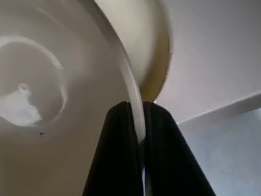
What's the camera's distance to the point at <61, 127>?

18 cm

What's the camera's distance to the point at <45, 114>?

19 cm

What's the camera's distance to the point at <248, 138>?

61 cm

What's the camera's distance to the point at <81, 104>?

17 cm

